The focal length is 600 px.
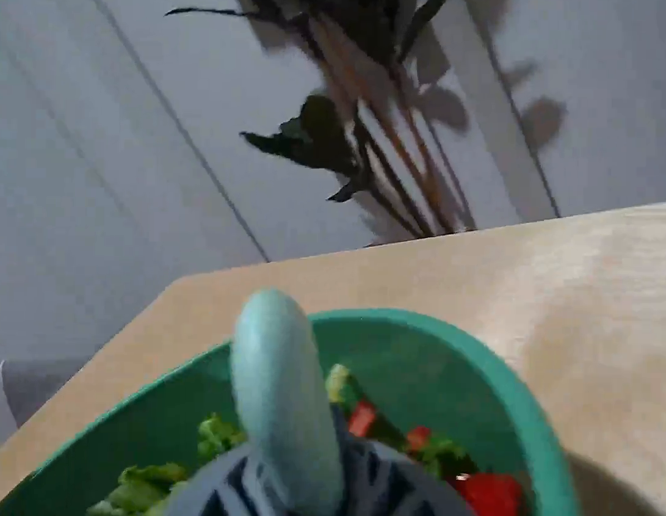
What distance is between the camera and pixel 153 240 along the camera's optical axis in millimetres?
2612

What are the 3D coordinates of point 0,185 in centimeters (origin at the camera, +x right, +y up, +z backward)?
(-130.1, 28.6, -223.0)

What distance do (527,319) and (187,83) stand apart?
2085mm

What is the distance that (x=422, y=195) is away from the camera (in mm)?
1540

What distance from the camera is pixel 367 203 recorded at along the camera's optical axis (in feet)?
5.652

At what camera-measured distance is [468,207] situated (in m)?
1.562

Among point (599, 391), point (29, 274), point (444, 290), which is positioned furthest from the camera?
point (29, 274)

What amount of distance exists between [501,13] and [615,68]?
0.297 m

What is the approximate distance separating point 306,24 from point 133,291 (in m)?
1.657

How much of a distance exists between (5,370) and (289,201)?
124.2 centimetres

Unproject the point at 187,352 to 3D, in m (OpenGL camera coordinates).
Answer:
(-0.114, -0.075, -0.462)

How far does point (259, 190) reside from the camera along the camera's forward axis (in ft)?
7.562

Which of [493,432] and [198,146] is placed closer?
[493,432]

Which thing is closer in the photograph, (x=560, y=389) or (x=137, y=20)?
(x=560, y=389)

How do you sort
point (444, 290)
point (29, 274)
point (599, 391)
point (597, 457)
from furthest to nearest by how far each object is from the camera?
point (29, 274) → point (444, 290) → point (599, 391) → point (597, 457)

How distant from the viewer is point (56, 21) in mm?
2030

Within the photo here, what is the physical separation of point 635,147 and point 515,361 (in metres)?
1.376

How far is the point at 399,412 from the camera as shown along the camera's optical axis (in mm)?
206

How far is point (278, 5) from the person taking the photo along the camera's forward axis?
49.70 inches

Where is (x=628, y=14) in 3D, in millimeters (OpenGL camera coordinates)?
(647, 533, -1251)

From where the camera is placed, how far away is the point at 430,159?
1472 millimetres

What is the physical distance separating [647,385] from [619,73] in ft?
4.393

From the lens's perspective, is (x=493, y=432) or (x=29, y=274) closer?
(x=493, y=432)
